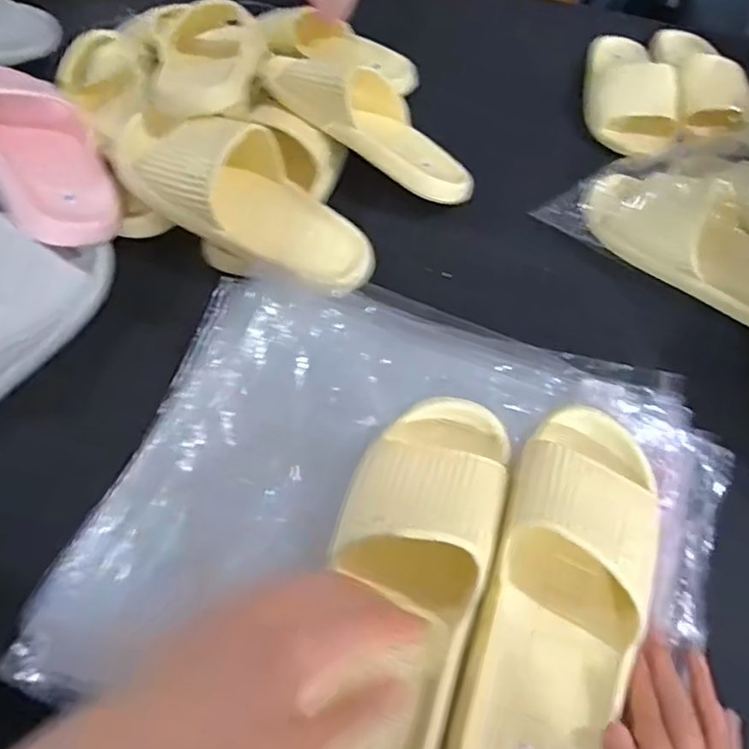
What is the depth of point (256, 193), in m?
0.533
